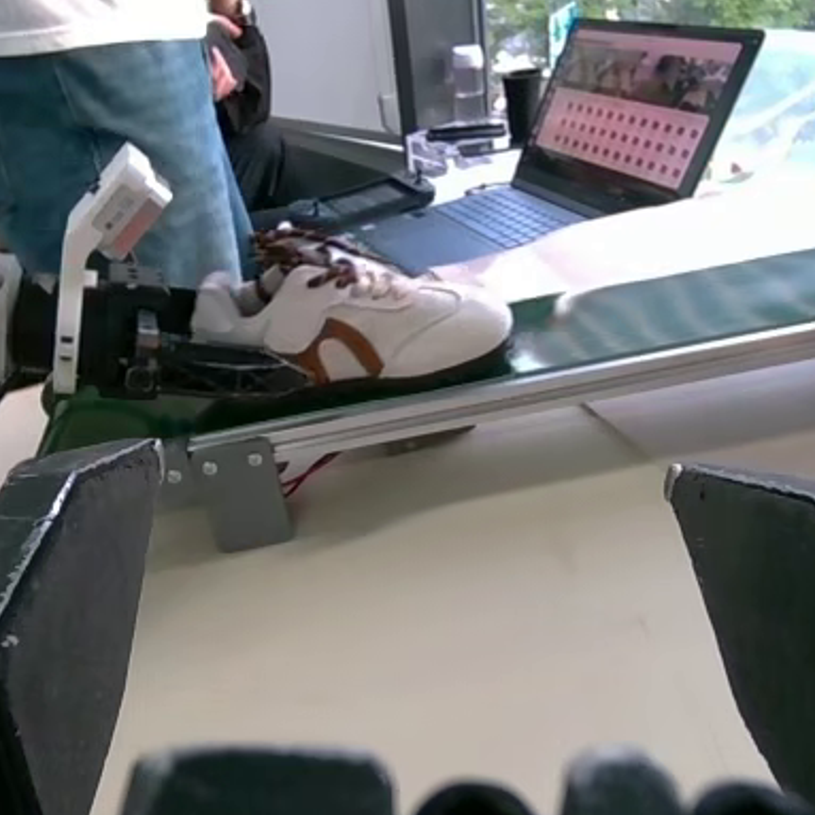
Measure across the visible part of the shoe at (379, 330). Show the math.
True size ≈ 13.9 cm
Endpoints: (222, 277), (490, 368)
Apparent size = √((490 − 222)² + (368 − 277)²) = 283 px
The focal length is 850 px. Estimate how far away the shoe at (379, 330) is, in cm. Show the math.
Distance = focal length × true size / apparent size = 850 × 13.9 / 283 = 41.7 cm
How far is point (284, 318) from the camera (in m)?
0.393
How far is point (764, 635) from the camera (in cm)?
8.4
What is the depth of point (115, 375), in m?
0.383
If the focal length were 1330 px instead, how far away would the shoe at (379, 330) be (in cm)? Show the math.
Distance = focal length × true size / apparent size = 1330 × 13.9 / 283 = 65.3 cm
